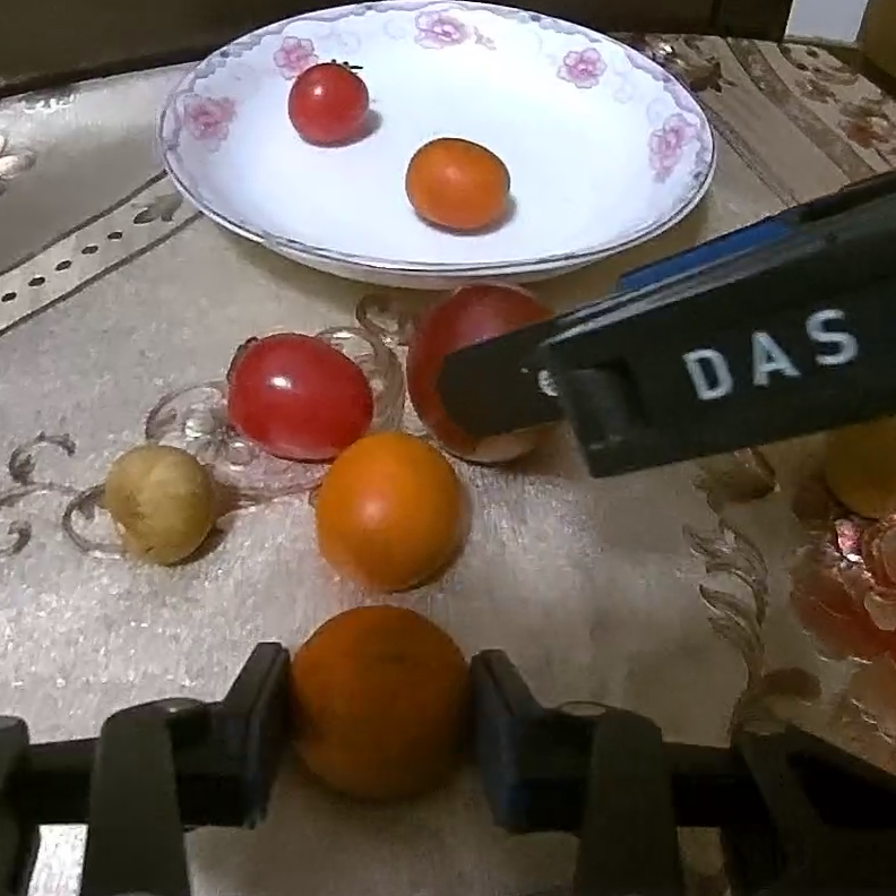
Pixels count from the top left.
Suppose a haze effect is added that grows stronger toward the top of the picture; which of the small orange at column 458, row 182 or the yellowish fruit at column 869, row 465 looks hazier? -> The small orange.
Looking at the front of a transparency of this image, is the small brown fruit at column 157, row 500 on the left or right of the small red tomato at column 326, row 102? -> Left.
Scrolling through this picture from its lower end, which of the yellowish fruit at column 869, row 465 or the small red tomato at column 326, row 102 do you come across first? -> The yellowish fruit.
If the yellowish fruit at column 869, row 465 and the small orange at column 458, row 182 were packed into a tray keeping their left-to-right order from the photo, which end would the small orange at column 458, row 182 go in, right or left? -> Left.
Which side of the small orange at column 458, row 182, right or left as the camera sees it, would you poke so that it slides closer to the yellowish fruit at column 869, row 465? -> Left.
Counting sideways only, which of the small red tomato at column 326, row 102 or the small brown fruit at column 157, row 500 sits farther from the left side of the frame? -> The small red tomato.
